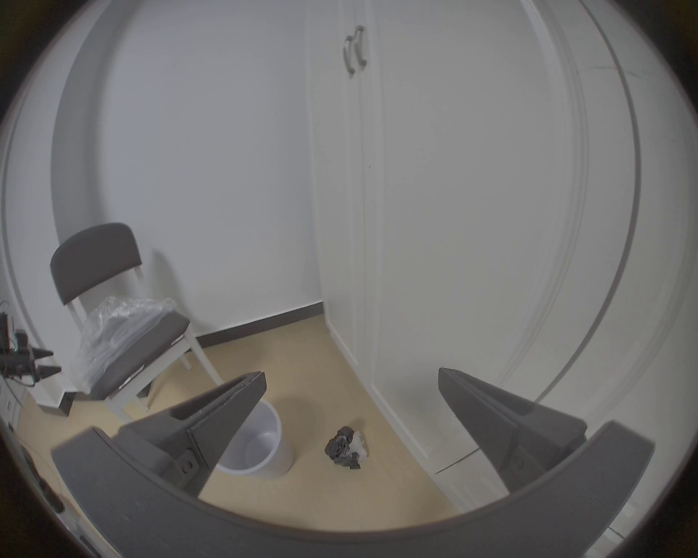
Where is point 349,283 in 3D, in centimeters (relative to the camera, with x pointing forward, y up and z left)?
(56.0, -1.0, -0.2)

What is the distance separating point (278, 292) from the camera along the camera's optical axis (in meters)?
1.002

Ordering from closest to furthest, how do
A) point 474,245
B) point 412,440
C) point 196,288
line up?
point 474,245
point 412,440
point 196,288

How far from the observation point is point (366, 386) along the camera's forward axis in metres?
0.669

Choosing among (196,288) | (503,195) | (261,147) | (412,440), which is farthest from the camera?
(196,288)

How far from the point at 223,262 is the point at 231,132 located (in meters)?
0.605

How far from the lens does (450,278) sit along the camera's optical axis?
236 millimetres

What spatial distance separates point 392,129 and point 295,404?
90.0cm

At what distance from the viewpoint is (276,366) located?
2.717 feet

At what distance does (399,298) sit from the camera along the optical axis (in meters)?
0.355

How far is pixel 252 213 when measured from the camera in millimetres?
786

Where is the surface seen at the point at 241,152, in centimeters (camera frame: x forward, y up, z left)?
(65.3, 56.1, 47.1)

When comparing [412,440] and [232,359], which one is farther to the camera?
[232,359]

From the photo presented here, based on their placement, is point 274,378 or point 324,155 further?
point 274,378

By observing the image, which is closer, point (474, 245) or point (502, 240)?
point (502, 240)

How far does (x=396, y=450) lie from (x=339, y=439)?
0.237 meters

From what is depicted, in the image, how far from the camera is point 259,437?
500 millimetres

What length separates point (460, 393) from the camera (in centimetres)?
6.8

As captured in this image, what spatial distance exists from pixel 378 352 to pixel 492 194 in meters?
0.448

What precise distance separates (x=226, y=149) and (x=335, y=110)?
22.70 inches

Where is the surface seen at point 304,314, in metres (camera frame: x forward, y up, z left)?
(1.140, -0.219, 0.273)

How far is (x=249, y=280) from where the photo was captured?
901 millimetres

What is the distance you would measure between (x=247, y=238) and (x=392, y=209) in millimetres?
761
